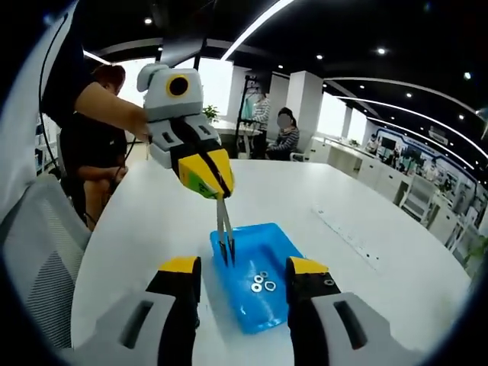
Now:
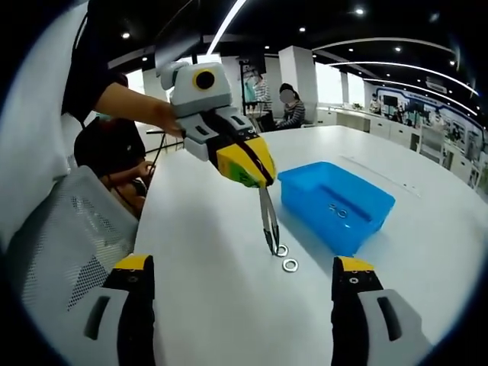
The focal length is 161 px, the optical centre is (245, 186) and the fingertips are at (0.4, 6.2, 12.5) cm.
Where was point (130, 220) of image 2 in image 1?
[84, 230]
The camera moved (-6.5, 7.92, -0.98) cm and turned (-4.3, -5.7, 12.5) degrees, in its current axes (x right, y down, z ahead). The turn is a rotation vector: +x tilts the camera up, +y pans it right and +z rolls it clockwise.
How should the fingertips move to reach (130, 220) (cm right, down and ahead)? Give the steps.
Match in image 1: (84, 230)
Lens distortion: too large to triangulate
Depth ≈ 24.6 cm
Right of the camera ≈ -21.8 cm
Down from the camera ≈ 6.6 cm
From the fingertips = (right, down, depth) − fingertips = (-21.8, 6.6, 24.6) − (0.4, 6.2, 12.5) = (-22.2, 0.4, 12.1) cm
Between the fingers? no
